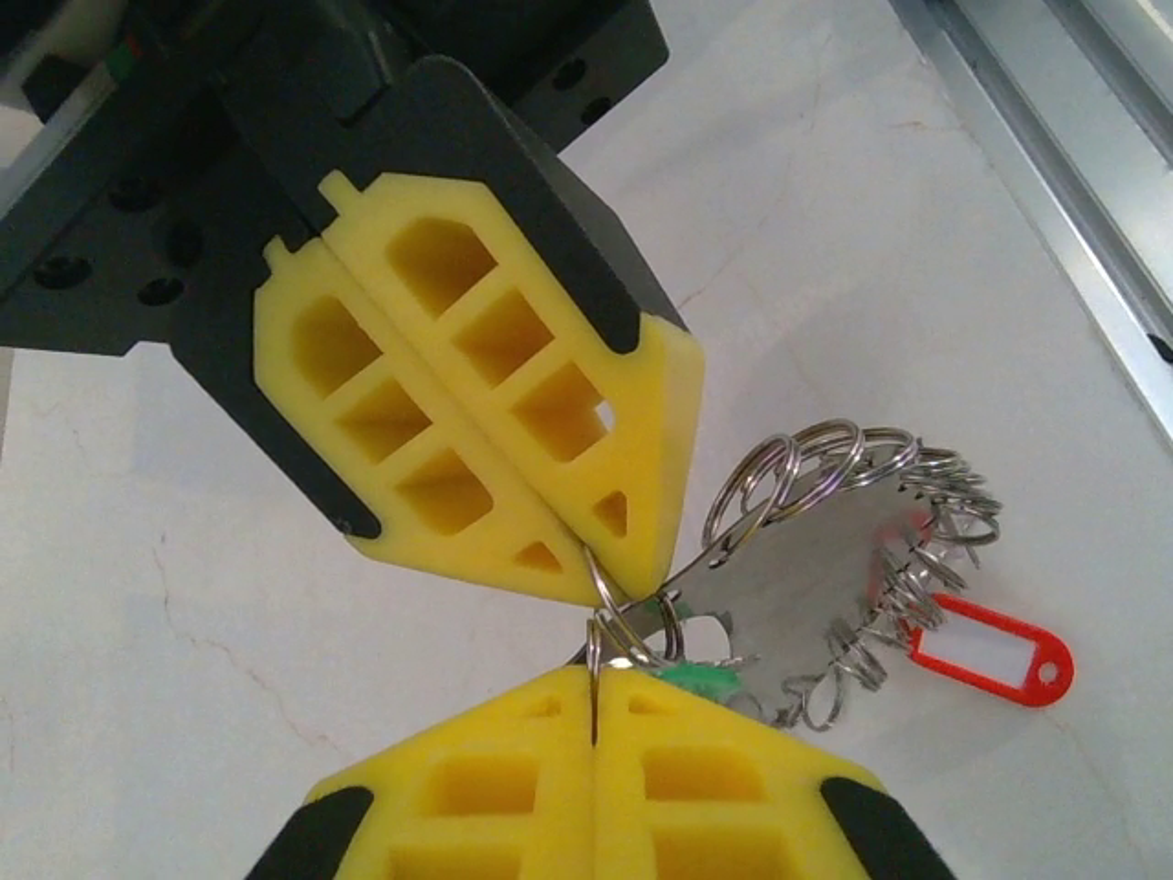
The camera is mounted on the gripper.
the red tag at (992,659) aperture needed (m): 0.022
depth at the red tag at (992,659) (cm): 21.2
